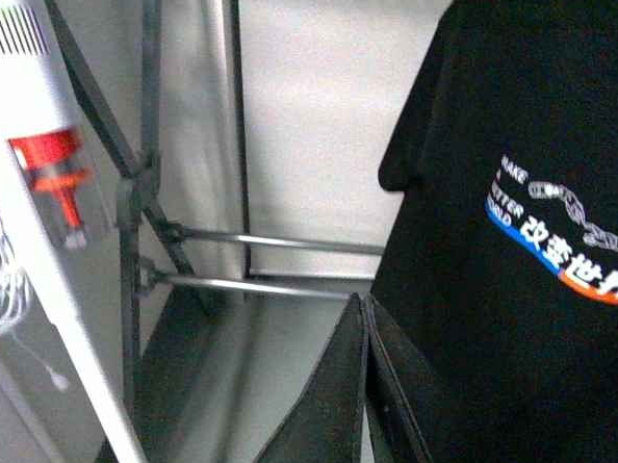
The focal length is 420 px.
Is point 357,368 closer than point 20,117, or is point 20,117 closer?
point 357,368

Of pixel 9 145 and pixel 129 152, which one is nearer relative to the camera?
pixel 9 145

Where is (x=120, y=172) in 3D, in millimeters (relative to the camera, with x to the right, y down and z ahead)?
(-362, -114, 801)

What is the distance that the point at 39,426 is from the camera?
752 millimetres

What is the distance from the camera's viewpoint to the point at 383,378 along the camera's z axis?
7.6 cm

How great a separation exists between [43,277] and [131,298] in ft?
1.217

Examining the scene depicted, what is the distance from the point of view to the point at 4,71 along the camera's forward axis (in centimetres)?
43.6

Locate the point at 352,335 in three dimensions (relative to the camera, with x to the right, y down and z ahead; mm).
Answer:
(9, 21, 82)

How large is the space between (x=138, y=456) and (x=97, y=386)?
0.197 metres

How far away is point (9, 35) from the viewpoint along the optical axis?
1.399 ft

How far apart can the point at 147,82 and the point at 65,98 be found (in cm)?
38.7

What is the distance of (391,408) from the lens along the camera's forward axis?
72 mm

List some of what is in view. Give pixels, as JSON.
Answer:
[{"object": "shirt", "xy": [536, 184]}]

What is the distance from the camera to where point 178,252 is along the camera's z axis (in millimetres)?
1113

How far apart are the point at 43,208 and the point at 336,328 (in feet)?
1.778

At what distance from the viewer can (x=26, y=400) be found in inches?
27.96

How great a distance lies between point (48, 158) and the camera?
492mm

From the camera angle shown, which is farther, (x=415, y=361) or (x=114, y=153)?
(x=114, y=153)
